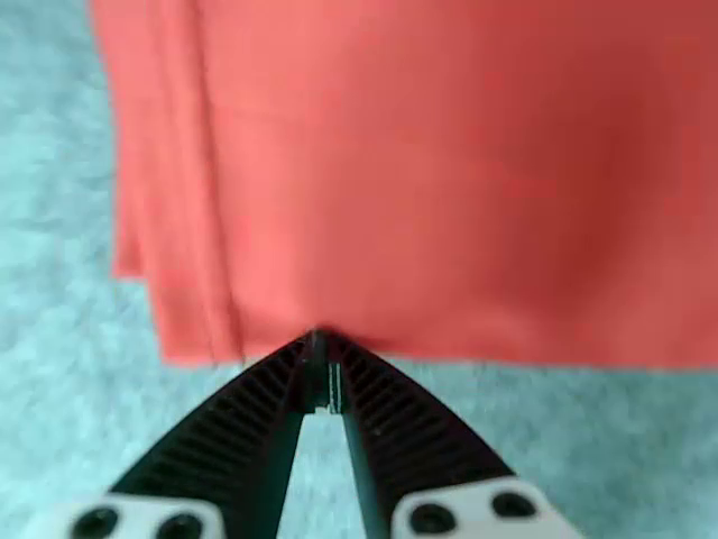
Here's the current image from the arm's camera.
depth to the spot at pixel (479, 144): 10.9 cm
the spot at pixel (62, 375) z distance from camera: 14.2 cm
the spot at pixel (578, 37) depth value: 9.8 cm
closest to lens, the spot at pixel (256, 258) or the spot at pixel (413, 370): The spot at pixel (256, 258)
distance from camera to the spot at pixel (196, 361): 13.9 cm
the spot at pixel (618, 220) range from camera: 12.0 cm
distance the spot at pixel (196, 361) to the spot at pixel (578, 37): 11.7 cm
